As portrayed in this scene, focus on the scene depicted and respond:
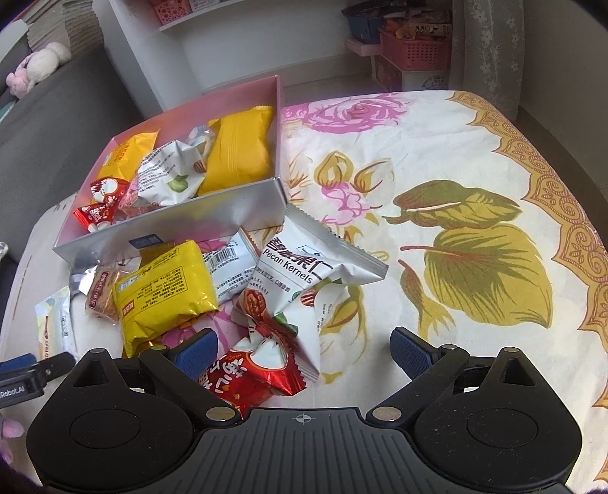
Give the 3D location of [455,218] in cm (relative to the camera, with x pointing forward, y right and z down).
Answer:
(19.0, 11.3, -3.4)

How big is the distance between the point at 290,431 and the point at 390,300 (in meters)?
0.13

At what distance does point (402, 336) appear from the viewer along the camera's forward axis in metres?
0.12

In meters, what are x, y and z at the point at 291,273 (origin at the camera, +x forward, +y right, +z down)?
(0.141, -0.007, 0.005)

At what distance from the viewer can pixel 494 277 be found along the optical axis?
16.1 centimetres

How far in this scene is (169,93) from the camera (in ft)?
2.15

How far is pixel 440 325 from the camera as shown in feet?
0.51

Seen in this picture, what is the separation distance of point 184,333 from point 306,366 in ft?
0.28

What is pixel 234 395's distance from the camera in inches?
4.83

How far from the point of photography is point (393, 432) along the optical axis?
0.05 metres

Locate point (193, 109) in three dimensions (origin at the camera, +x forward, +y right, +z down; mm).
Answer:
(296, -137, -191)

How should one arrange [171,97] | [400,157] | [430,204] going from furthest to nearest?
[171,97] → [400,157] → [430,204]

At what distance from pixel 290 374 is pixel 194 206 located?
0.424 feet

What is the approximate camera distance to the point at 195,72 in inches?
34.38

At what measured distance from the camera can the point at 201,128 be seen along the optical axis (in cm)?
27.5

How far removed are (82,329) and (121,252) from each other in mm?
88

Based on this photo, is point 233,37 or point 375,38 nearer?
point 375,38

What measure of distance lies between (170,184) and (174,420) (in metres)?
0.19

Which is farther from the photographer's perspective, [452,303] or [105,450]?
[452,303]

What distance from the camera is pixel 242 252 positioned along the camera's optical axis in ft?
0.64

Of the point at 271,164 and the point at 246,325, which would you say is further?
the point at 271,164

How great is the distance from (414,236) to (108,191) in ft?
0.93

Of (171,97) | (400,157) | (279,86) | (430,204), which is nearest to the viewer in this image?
(430,204)
